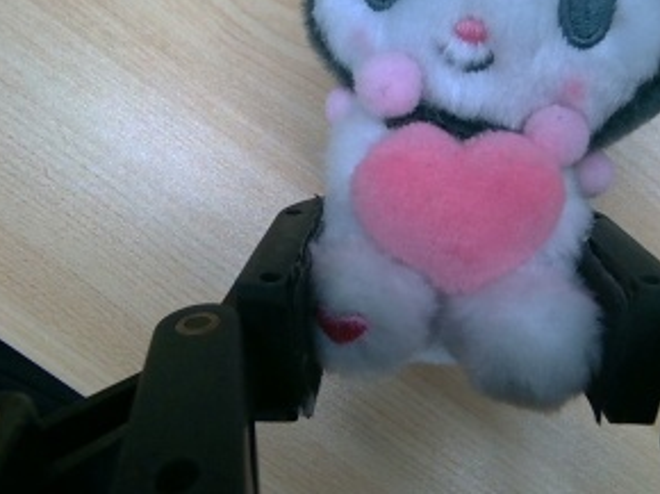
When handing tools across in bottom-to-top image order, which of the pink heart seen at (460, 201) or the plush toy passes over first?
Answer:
The pink heart
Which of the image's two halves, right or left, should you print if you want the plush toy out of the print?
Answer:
Left
